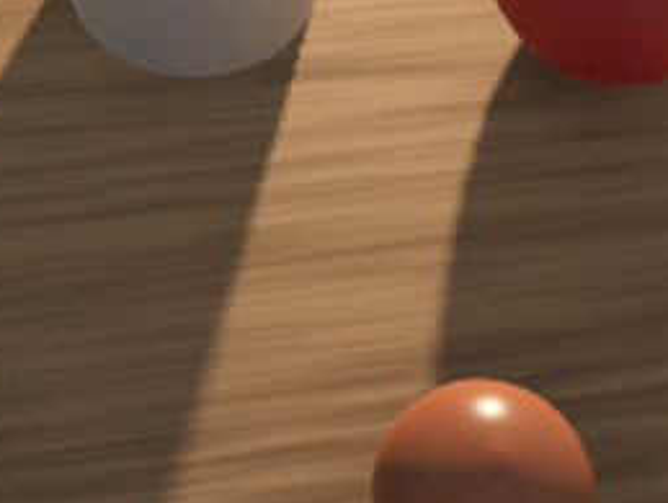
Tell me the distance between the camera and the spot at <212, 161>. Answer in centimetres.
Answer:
29.3 cm from the camera.
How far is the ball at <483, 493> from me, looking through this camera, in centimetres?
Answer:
Depth: 22.3 cm.
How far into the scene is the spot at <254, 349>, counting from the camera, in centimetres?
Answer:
The camera is 27.3 cm from the spot at <254, 349>.
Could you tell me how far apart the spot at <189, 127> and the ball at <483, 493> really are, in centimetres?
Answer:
That's roughly 11.5 cm.
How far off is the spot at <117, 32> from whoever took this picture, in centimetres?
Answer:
It's roughly 29.5 cm from the lens.
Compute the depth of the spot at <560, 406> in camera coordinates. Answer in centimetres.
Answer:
Approximately 27.3 cm.
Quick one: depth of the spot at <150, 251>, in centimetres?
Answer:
The depth is 28.2 cm.
